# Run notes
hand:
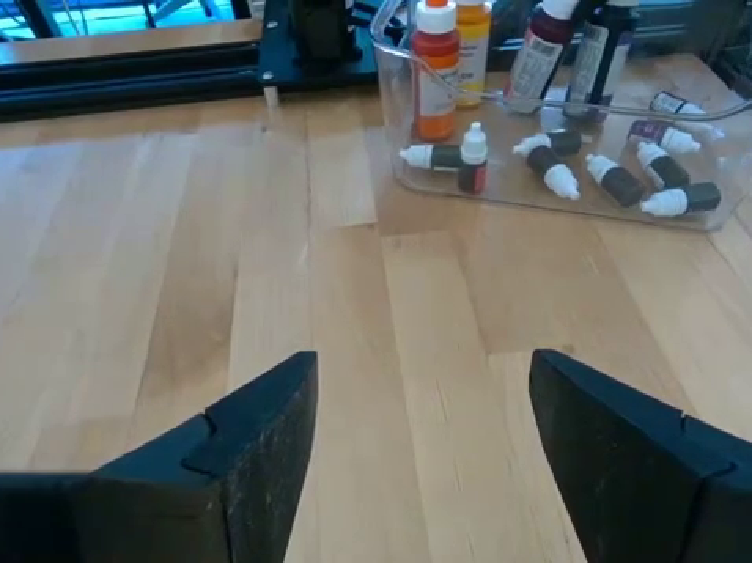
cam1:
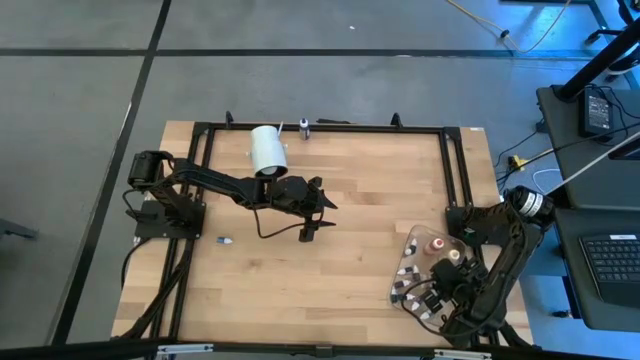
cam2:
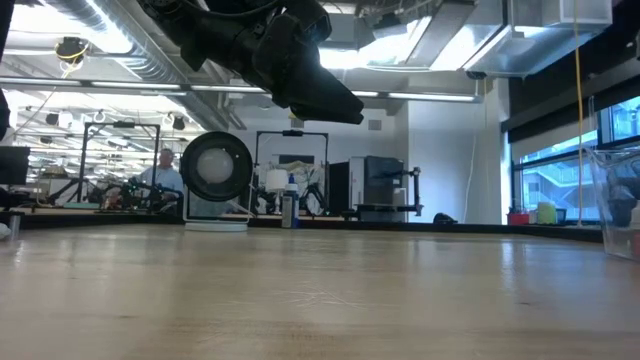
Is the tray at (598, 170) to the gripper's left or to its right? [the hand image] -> right
